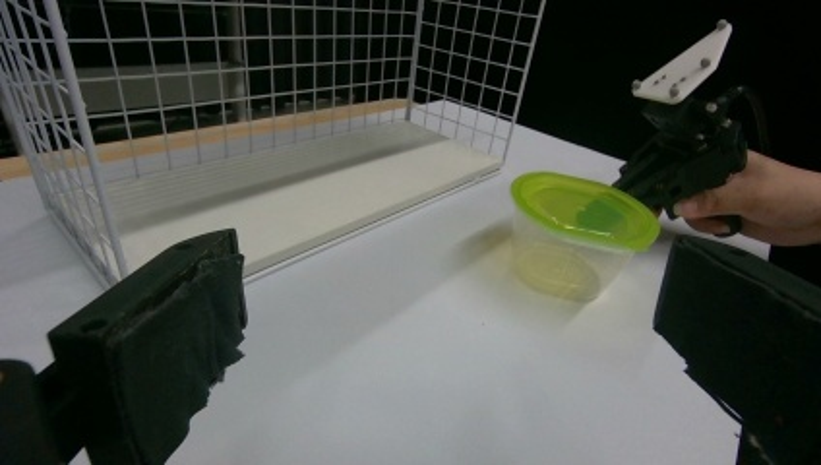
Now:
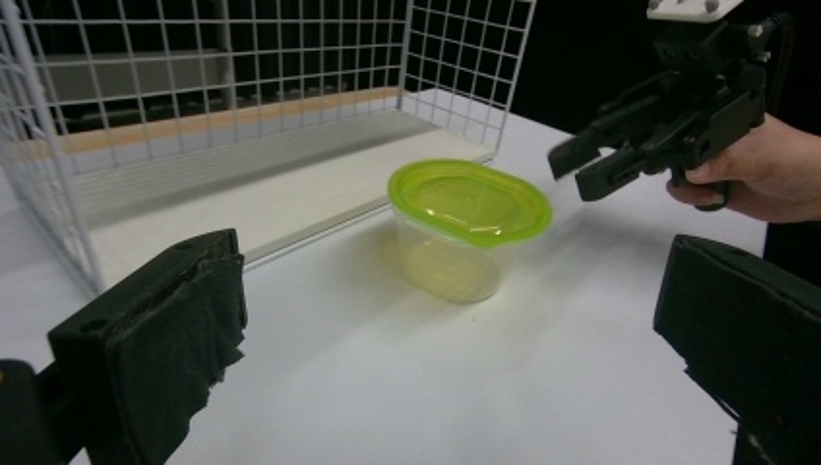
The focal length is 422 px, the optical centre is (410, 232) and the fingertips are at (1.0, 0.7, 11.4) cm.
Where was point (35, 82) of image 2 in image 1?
[79, 97]
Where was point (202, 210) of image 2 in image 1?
[218, 218]
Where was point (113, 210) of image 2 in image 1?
[135, 218]
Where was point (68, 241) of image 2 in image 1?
[97, 247]
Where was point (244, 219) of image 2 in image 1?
[260, 227]
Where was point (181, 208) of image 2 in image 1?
[199, 216]
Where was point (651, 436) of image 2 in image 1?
[661, 437]
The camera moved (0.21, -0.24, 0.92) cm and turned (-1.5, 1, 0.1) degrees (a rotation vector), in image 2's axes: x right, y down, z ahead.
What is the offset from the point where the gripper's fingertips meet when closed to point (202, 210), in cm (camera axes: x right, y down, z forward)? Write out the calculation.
In image 1: (218, 218)
Lens distortion: small
With the camera's turn undone = (218, 218) rotated by (1.5, -1, -0.1) degrees = (209, 207)
Parallax in x = 209 - 202 = 7 px, too small to triangulate
Estimated depth ~ 29.7 cm
Right of the camera ~ -14.8 cm
Down from the camera ~ -1.6 cm
Offset = (right, down, depth) - fingertips = (-14.8, -1.6, 29.7) - (1.0, 0.7, 11.4) = (-15.8, -2.3, 18.3) cm
Between the fingers? no
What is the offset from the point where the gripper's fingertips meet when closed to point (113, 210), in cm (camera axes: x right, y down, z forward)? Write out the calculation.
In image 1: (135, 218)
Lens distortion: small, but the parallax is too slight for a reliable depth
Estimated depth ~ 28.1 cm
Right of the camera ~ -20.0 cm
Down from the camera ~ -1.5 cm
Offset = (right, down, depth) - fingertips = (-20.0, -1.5, 28.1) - (1.0, 0.7, 11.4) = (-21.0, -2.2, 16.7) cm
Between the fingers? no
